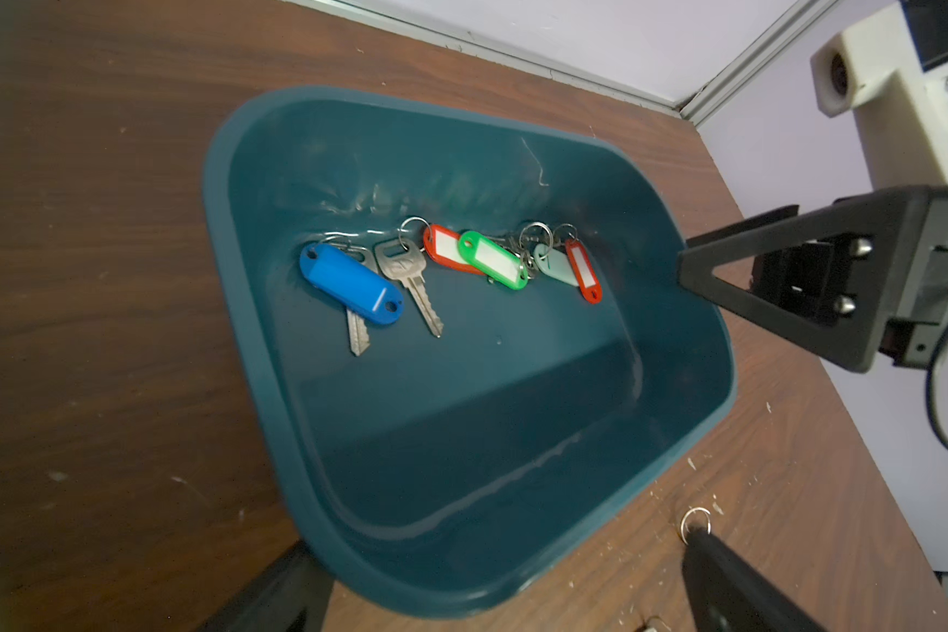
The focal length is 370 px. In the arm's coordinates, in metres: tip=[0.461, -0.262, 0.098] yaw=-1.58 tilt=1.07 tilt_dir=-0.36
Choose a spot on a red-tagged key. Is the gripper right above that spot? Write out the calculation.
Red-tagged key: pixel (575, 249)
Going straight down, the gripper lands at: (409, 542)
Error right in the picture ≈ 0.104 m
Error up in the picture ≈ 0.181 m
Picture right, in the arm's axes = (cos(yaw), sin(yaw)) = (cos(-1.58), sin(-1.58)) = (-0.009, -1.000)
Picture up, in the arm's axes = (-sin(yaw), cos(yaw)) = (1.000, -0.009)
Move = error right × picture right + error up × picture up = 0.104 × (-0.009, -1.000) + 0.181 × (1.000, -0.009) = (0.180, -0.106) m
Goal = tip + move = (0.461, -0.262) + (0.180, -0.106) = (0.641, -0.368) m
Distance to move = √(0.180² + (-0.106)²) = 0.209 m
Lined up (within 0.02 m)? 0.209 ≥ 0.02, so no
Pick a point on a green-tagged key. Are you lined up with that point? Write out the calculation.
Green-tagged key: pixel (499, 263)
Going straight down, the gripper lands at: (409, 542)
Error right in the picture ≈ 0.036 m
Error up in the picture ≈ 0.139 m
Picture right, in the arm's axes = (cos(yaw), sin(yaw)) = (cos(-1.58), sin(-1.58)) = (-0.009, -1.000)
Picture up, in the arm's axes = (-sin(yaw), cos(yaw)) = (1.000, -0.009)
Move = error right × picture right + error up × picture up = 0.036 × (-0.009, -1.000) + 0.139 × (1.000, -0.009) = (0.139, -0.037) m
Goal = tip + move = (0.461, -0.262) + (0.139, -0.037) = (0.600, -0.299) m
Distance to move = √(0.139² + (-0.037)²) = 0.144 m
Lined up (within 0.02 m)? 0.144 ≥ 0.02, so no
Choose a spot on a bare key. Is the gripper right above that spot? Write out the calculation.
Bare key: pixel (401, 265)
Going straight down, the gripper lands at: (409, 542)
Error right in the picture ≈ -0.020 m
Error up in the picture ≈ 0.120 m
Picture right, in the arm's axes = (cos(yaw), sin(yaw)) = (cos(-1.58), sin(-1.58)) = (-0.009, -1.000)
Picture up, in the arm's axes = (-sin(yaw), cos(yaw)) = (1.000, -0.009)
Move = error right × picture right + error up × picture up = -0.020 × (-0.009, -1.000) + 0.120 × (1.000, -0.009) = (0.120, 0.019) m
Goal = tip + move = (0.461, -0.262) + (0.120, 0.019) = (0.581, -0.243) m
Distance to move = √(0.120² + 0.019²) = 0.121 m
Lined up (within 0.02 m)? 0.121 ≥ 0.02, so no
